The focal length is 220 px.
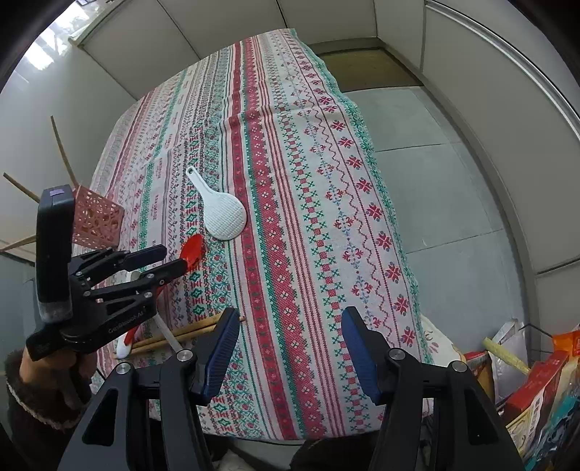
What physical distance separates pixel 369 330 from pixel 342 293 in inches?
3.53

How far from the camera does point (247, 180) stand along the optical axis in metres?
0.236

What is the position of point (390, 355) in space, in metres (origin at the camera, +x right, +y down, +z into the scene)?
(0.040, 0.040, 0.076)

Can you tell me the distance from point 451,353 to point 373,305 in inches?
6.03

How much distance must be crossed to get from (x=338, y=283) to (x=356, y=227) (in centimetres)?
5.3

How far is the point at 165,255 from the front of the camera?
22.7cm

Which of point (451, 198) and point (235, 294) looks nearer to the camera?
point (235, 294)

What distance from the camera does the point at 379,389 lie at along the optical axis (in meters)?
0.063

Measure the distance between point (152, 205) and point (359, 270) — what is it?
285 millimetres

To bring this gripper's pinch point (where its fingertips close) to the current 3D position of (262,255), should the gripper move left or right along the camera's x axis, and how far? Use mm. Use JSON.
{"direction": "left", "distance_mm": 28}

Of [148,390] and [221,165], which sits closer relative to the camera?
[148,390]

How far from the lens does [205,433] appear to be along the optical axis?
182mm

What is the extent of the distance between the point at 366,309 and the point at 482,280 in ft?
1.551

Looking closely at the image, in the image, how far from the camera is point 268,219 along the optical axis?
218 millimetres

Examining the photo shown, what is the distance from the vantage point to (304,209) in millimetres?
211

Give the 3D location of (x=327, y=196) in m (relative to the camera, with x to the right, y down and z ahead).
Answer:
(0.035, -0.056, 0.207)

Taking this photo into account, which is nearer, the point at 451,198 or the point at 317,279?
the point at 317,279

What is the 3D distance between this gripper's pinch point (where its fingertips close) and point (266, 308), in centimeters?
7.5

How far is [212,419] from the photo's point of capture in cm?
18.4

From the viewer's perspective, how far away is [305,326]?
186 millimetres

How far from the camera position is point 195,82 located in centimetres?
35.9

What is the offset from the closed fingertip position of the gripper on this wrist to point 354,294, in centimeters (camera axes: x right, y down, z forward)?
(5.2, -0.3, 5.2)

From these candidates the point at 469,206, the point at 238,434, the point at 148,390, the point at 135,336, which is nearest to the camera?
the point at 148,390

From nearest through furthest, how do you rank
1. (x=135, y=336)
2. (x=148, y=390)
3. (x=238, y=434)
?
(x=148, y=390) → (x=238, y=434) → (x=135, y=336)

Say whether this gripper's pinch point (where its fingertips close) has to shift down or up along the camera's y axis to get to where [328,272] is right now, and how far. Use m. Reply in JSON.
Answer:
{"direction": "up", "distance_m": 0.021}

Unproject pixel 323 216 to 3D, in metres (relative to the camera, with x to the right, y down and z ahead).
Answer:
(0.030, -0.035, 0.204)

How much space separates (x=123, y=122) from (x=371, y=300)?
74.6 centimetres
